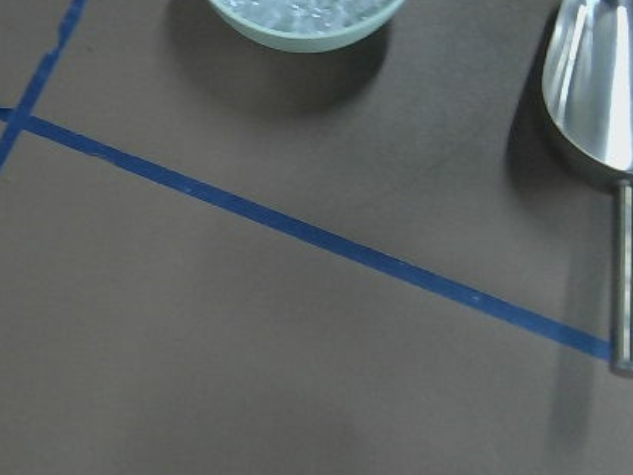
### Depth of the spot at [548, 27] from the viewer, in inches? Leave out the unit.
17.1

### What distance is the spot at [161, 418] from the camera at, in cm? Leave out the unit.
37.8

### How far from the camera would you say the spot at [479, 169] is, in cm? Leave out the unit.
41.4

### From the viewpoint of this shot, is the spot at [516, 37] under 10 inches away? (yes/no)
no

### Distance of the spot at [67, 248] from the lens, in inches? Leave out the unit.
15.6

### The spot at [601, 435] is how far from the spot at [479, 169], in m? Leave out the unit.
0.152

